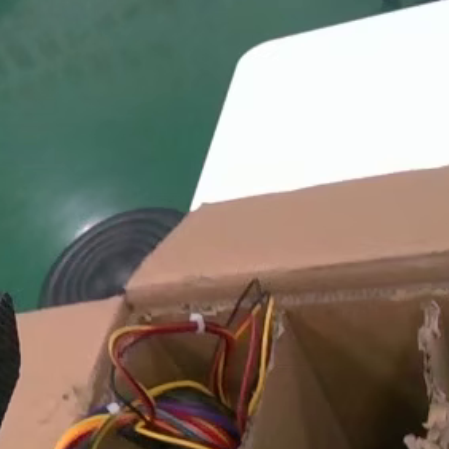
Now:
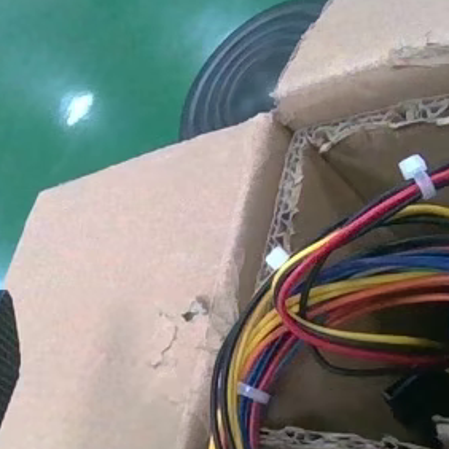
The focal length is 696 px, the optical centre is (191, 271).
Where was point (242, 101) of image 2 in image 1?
[97, 279]
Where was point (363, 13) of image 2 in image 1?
[176, 253]
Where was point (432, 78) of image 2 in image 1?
[202, 292]
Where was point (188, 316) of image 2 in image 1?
[65, 396]
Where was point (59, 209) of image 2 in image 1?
out of view
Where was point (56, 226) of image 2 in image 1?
out of view
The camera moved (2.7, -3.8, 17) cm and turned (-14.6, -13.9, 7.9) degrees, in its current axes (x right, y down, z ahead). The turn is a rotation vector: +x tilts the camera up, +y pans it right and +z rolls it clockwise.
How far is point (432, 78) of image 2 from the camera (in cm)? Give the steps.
In image 1: (202, 292)
Lens distortion: small
With the camera's turn undone = (202, 292) rotated by (14.6, 13.9, -7.9) degrees = (368, 95)
Disparity in x = 368 − 432 = -64 px
Pixels from centre = 368 − 191 = 177 px
Depth = (focal length × move right − pixels from centre × move ahead) / disparity = (696 × 2.7 − 177 × 17) / (-64) = (1879.2 − 3009) / (-64) = -1129.8 / (-64) = 17.7 cm
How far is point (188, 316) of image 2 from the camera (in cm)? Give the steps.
In image 1: (65, 396)
Lens distortion: small
With the camera's turn undone = (65, 396) rotated by (14.6, 13.9, -7.9) degrees = (242, 221)
Disparity in y = 221 − 316 = -95 px
Pixels from centre = 221 − 271 = -50 px
Depth = (focal length × move down − pixels from centre × move ahead) / disparity = (696 × (-3.8) − (-50) × 17) / (-95) = (-2644.8 − (-850)) / (-95) = -1794.8 / (-95) = 18.9 cm
